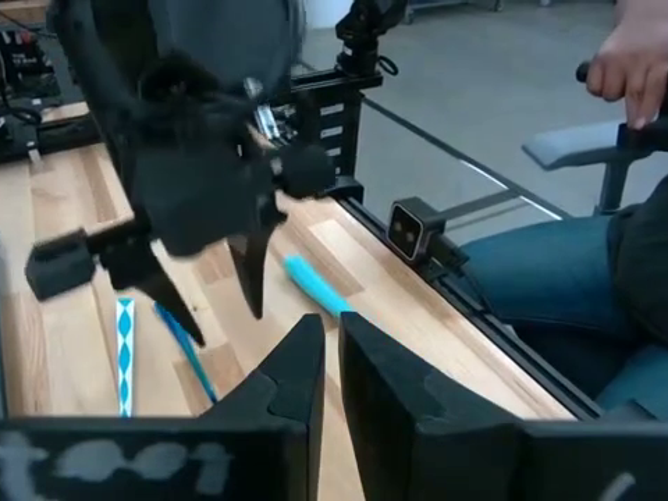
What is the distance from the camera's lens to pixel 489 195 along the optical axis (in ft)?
7.719

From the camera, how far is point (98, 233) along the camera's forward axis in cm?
23.6

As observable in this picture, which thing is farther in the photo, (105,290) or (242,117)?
(105,290)

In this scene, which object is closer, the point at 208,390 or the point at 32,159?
the point at 208,390

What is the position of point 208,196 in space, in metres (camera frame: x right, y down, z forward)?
(-0.059, -0.025, 0.205)

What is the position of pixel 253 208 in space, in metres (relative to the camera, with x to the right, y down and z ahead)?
(-0.039, -0.021, 0.218)

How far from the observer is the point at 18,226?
0.471m

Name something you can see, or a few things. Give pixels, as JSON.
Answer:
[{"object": "seated person", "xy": [667, 209]}]

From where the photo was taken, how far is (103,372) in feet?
1.076

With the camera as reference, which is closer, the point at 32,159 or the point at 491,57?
the point at 32,159

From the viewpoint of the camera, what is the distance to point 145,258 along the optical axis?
0.244 metres

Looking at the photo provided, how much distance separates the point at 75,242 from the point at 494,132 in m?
3.063

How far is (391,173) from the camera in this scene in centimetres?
249.5

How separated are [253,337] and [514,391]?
0.200 m

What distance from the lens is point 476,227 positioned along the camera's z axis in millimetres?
2131

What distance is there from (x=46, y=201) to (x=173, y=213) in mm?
411

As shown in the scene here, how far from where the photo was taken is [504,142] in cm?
283.9

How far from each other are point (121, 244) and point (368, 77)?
2.349 feet
